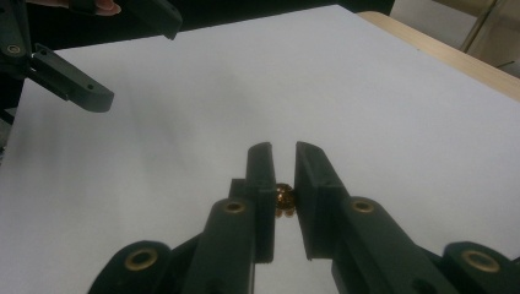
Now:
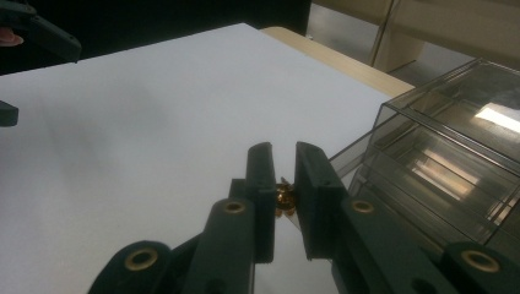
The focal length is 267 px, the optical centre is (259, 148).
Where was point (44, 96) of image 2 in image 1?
[128, 72]
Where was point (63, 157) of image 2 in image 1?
[146, 146]
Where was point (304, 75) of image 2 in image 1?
[420, 75]
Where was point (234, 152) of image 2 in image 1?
[341, 168]
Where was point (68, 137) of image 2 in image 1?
[151, 123]
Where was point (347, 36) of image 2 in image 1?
[429, 26]
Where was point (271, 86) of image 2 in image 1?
[379, 85]
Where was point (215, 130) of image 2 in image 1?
[315, 135]
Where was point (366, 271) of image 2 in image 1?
on the gripper
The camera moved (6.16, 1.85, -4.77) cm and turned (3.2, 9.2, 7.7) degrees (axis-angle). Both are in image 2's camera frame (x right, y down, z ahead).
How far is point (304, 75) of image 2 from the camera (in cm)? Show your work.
In image 1: (420, 75)
Lens distortion: small
Corrected for the turn = (420, 75) rotated by (-3.2, -9.2, -7.7) degrees = (356, 79)
Disparity in x = 356 − 304 = 52 px
Pixels from centre = 356 − 259 = 97 px
Depth = (focal length × move right − pixels from centre × move ahead) / disparity = (267 × 6.16 − 97 × (-4.77)) / 52 = (1644.72 − (-462.69)) / 52 = 2107.41 / 52 = 40.5 cm
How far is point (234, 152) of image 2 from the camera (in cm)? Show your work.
In image 1: (341, 168)
Lens distortion: small
Corrected for the turn = (341, 168) rotated by (-3.2, -9.2, -7.7) degrees = (299, 174)
Disparity in x = 299 − 234 = 65 px
Pixels from centre = 299 − 259 = 40 px
Depth = (focal length × move right − pixels from centre × move ahead) / disparity = (267 × 6.16 − 40 × (-4.77)) / 65 = (1644.72 − (-190.8)) / 65 = 1835.52 / 65 = 28.2 cm
